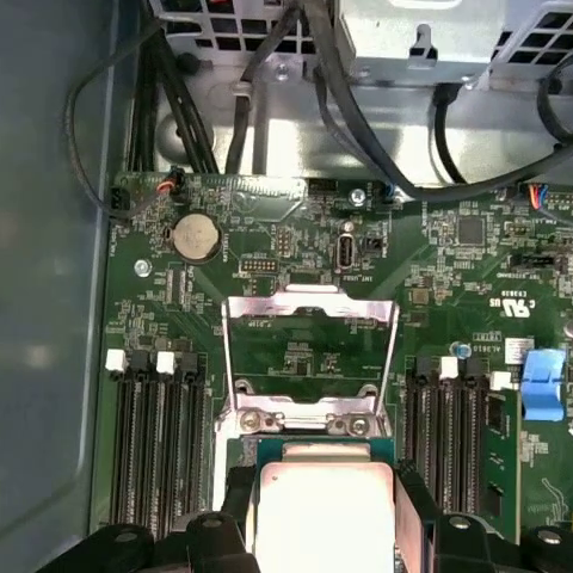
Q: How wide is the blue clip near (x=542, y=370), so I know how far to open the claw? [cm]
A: 1.7cm
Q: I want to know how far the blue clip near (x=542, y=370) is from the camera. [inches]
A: 8.0in
